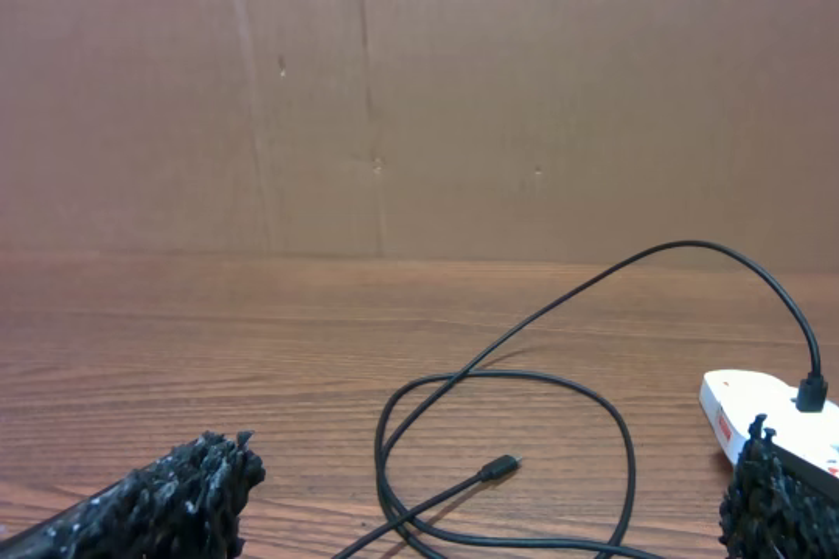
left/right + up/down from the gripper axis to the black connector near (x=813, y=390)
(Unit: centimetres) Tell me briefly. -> Move 18.4 cm to the right and 10.8 cm down.
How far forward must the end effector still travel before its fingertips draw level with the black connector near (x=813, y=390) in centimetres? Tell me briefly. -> Approximately 16.5 cm.
